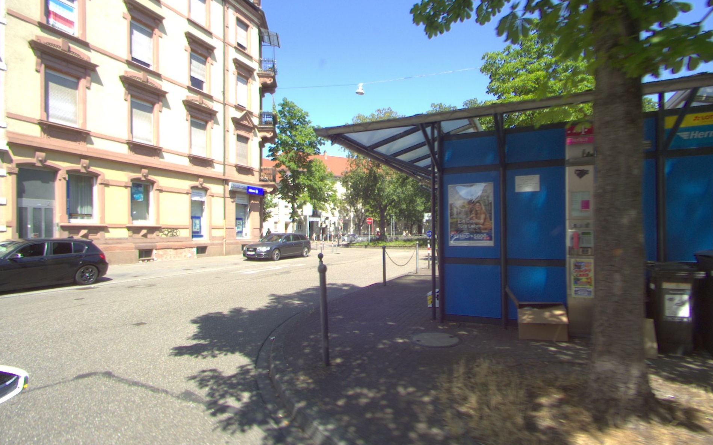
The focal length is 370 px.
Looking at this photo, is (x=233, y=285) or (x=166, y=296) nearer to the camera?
(x=166, y=296)

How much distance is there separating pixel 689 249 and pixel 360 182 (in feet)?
110

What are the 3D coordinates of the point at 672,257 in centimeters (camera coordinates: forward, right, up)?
(433, 370, -39)

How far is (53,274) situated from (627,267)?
42.6 ft

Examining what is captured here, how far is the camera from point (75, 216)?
15678mm

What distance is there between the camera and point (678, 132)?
3.99 metres

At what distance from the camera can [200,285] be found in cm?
1015

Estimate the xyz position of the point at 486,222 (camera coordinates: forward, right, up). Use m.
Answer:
(5.24, 1.84, 0.00)

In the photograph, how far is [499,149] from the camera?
5177mm

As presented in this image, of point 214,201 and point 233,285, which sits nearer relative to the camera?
point 233,285

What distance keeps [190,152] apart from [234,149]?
337 centimetres

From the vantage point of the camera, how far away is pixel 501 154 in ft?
16.1

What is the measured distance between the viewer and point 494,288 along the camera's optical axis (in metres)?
5.17

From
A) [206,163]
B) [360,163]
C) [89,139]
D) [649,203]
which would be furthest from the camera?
[360,163]

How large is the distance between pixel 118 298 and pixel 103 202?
399 inches

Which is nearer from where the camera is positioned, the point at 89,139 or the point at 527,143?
the point at 527,143

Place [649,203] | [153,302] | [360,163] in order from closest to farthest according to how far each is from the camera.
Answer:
[649,203] < [153,302] < [360,163]

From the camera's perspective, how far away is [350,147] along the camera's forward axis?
5597 mm

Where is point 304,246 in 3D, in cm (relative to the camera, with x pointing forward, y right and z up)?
(2186, -311, -137)

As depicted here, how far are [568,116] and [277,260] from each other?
17781 millimetres

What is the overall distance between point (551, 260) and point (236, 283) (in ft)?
27.7

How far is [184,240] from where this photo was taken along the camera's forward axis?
19857 millimetres

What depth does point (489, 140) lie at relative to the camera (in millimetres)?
5237
